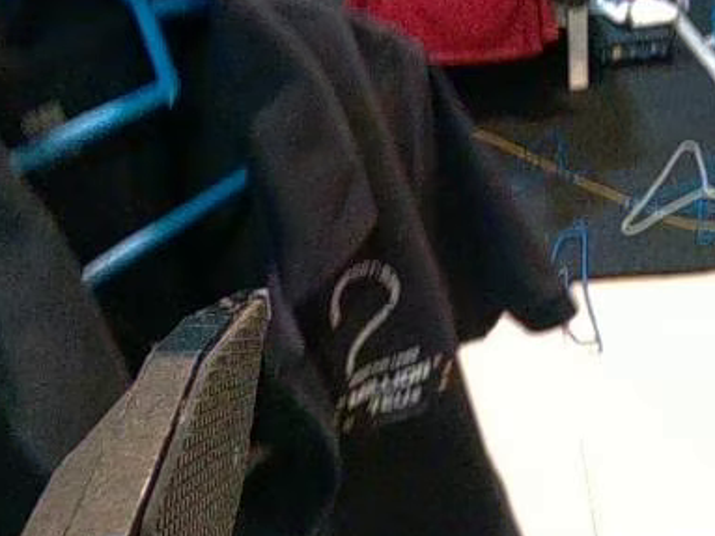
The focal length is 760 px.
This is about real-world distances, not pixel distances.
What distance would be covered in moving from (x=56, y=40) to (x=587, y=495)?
34.59 inches

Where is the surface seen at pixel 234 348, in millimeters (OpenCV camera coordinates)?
(-15, 10, 98)

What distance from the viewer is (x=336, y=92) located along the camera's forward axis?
0.319 meters

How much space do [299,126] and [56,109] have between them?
8.4 cm

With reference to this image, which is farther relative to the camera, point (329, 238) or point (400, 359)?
point (400, 359)

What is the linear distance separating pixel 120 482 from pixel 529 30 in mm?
1482

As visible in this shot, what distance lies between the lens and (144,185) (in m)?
0.296

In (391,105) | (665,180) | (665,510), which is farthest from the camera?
(665,180)

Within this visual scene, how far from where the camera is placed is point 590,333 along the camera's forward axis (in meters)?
1.112

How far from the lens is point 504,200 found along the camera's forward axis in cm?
43.5

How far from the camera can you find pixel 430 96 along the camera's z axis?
1.298 feet

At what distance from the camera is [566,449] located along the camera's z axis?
0.998m

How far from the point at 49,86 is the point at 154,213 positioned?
0.198 ft

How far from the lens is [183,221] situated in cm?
28.9

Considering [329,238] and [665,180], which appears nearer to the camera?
[329,238]

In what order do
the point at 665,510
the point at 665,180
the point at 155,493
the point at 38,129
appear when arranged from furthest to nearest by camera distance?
the point at 665,180, the point at 665,510, the point at 38,129, the point at 155,493

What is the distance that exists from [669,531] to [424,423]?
65.3 centimetres

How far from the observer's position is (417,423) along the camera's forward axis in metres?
0.407

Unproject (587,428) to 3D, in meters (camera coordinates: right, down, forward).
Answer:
(0.310, 0.217, 1.012)

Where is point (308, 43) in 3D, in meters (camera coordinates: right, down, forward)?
(-0.020, -0.092, 0.308)

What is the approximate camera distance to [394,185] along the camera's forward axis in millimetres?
356

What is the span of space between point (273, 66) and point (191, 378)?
8.34 inches

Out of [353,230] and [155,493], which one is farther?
[353,230]
